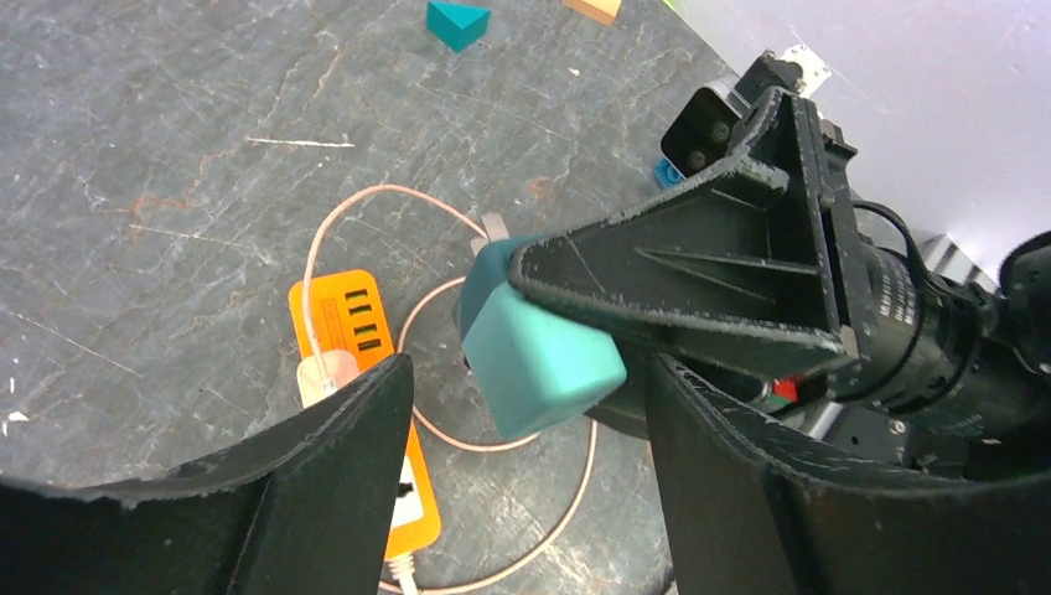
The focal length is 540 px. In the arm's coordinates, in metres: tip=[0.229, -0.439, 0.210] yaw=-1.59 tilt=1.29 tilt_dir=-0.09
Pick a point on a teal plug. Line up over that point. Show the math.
Teal plug: at (545, 362)
Where the gripper would land: (527, 366)
Error right in the picture ≈ -0.001 m
Error up in the picture ≈ -0.006 m
Picture right, in the arm's axes = (cos(yaw), sin(yaw)) = (cos(-1.59), sin(-1.59)) = (-0.019, -1.000)
Picture up, in the arm's axes = (-sin(yaw), cos(yaw)) = (1.000, -0.019)
Move = error right * picture right + error up * picture up = -0.001 * (-0.019, -1.000) + (-0.006) * (1.000, -0.019) = (-0.006, 0.001) m
Target = tip + move = (0.229, -0.439) + (-0.006, 0.001) = (0.223, -0.438) m
Distance to move = sqrt((-0.006)^2 + 0.001^2) = 0.006 m
Lined up to begin with (within 0.02 m)? 0.006 < 0.02, so yes
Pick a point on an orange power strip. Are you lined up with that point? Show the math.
Orange power strip: at (348, 316)
Where the gripper would land: (527, 366)
Error right in the picture ≈ -0.062 m
Error up in the picture ≈ 0.069 m
Picture right, in the arm's axes = (cos(yaw), sin(yaw)) = (cos(-1.59), sin(-1.59)) = (-0.019, -1.000)
Picture up, in the arm's axes = (-sin(yaw), cos(yaw)) = (1.000, -0.019)
Move = error right * picture right + error up * picture up = -0.062 * (-0.019, -1.000) + 0.069 * (1.000, -0.019) = (0.070, 0.061) m
Target = tip + move = (0.229, -0.439) + (0.070, 0.061) = (0.299, -0.378) m
Distance to move = sqrt(0.070^2 + 0.061^2) = 0.093 m
Lined up (within 0.02 m)? 0.093 >= 0.02, so no
